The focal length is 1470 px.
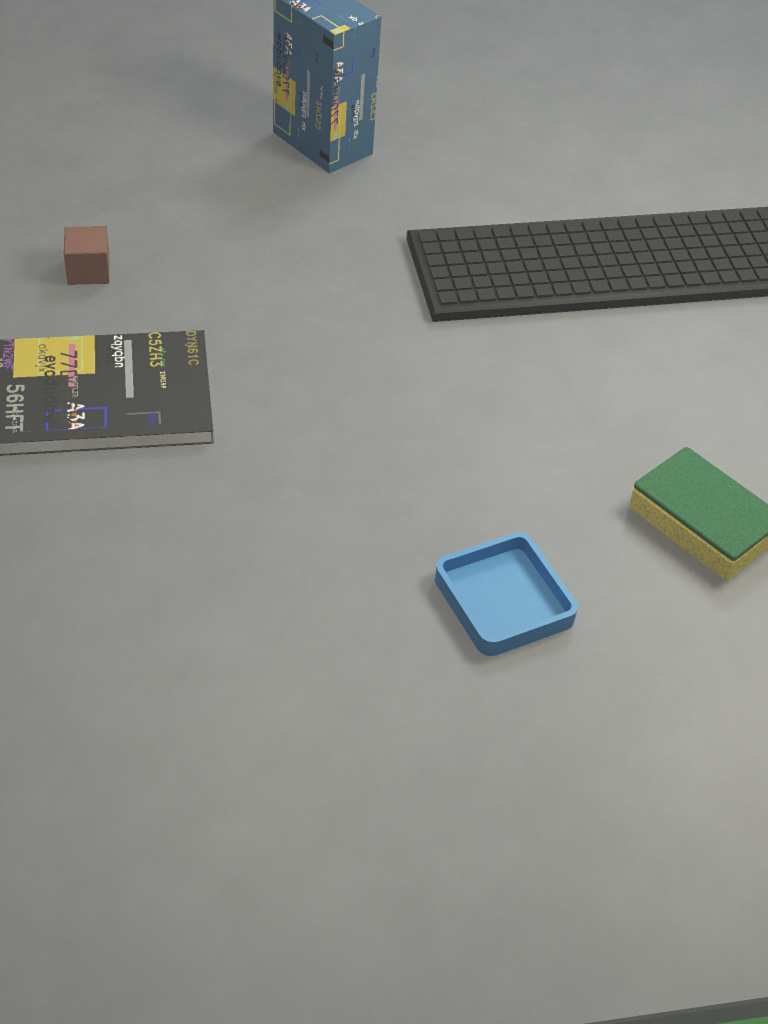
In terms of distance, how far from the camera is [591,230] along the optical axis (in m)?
1.49

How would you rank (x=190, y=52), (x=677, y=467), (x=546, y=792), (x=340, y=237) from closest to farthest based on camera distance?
(x=546, y=792) < (x=677, y=467) < (x=340, y=237) < (x=190, y=52)

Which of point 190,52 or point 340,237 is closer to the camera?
point 340,237

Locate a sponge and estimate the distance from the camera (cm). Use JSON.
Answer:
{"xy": [703, 512], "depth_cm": 121.3}

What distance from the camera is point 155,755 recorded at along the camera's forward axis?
106.0cm

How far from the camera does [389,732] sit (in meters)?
1.09

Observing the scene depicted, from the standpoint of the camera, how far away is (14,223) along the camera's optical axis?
146.9 centimetres

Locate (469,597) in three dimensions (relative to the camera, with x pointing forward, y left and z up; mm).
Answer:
(1173, -68, -68)

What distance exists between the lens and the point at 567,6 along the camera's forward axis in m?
1.83

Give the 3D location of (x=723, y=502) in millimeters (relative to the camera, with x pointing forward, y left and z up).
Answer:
(1222, -282, 8)

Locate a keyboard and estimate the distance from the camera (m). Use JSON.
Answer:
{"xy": [591, 263], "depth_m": 1.453}

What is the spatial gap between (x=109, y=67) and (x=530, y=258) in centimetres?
56.8

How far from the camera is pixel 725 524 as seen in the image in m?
1.21

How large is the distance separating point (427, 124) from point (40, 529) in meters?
0.70

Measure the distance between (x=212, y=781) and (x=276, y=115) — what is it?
32.18 inches

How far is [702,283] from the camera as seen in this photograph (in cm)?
144.2

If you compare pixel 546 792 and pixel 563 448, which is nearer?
pixel 546 792

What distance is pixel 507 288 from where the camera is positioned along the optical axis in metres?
1.42

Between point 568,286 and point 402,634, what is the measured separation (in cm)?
45.1
